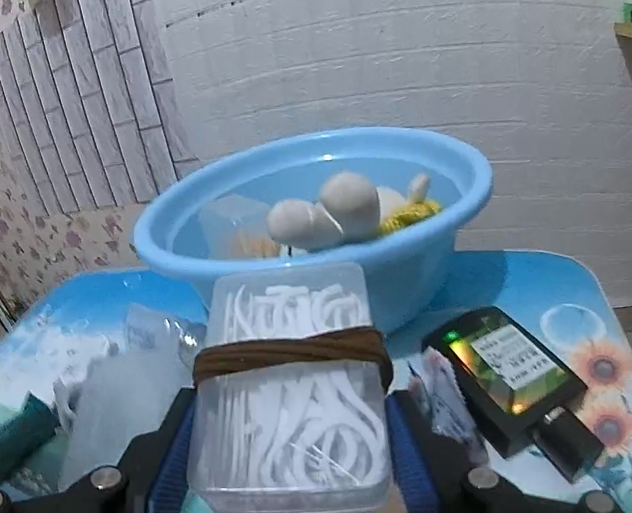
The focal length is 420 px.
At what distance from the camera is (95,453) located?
17.8 cm

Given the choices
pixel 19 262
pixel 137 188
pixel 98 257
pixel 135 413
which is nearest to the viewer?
pixel 135 413

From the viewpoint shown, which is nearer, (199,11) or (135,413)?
(135,413)

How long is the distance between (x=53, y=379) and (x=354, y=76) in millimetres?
683

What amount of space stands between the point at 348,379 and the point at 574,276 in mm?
268

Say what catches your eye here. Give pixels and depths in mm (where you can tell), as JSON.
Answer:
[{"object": "blue basin", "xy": [312, 245], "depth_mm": 189}, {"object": "worktop", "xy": [590, 320], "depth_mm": 242}, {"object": "clear floss box", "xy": [293, 394]}]

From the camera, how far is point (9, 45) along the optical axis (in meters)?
0.776

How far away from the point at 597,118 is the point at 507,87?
0.641ft

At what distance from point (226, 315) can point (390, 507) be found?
105mm

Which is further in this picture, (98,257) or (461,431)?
(98,257)

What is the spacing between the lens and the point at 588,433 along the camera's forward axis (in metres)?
0.151

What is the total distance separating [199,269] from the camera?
20.3 cm

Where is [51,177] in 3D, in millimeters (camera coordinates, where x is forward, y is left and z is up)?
(995, 743, 240)

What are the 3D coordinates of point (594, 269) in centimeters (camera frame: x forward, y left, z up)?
(80.9, -64.7, -1.7)

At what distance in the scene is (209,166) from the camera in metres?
0.376

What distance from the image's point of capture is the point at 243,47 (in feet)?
2.388

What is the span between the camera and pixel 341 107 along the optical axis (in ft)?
2.501

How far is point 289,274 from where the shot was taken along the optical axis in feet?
0.471
